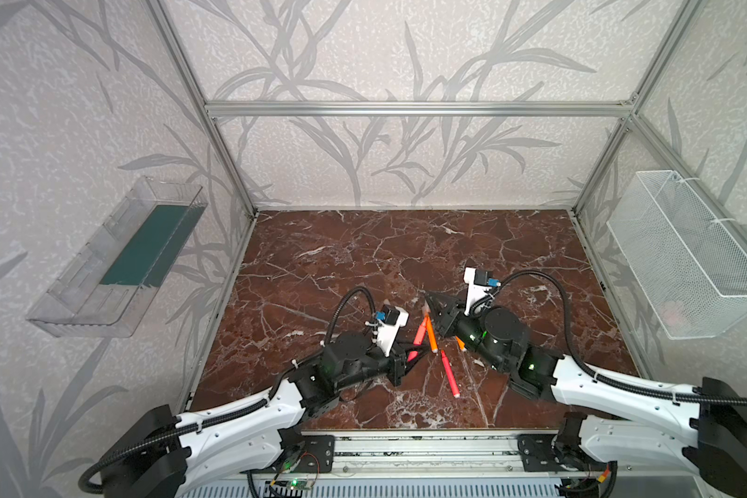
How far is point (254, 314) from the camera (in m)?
0.976
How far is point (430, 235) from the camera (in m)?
1.165
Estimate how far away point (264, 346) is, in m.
0.916
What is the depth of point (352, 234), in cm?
116.9
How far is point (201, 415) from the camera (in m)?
0.473
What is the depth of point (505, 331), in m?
0.551
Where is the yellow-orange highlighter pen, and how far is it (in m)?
(433, 343), 0.907 m
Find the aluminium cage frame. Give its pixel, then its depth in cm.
(248, 202), 122.6 cm
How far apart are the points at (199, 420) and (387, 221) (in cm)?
83.6
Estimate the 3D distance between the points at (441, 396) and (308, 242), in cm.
63.1
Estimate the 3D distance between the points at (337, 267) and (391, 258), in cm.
17.5
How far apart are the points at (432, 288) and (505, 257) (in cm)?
26.6
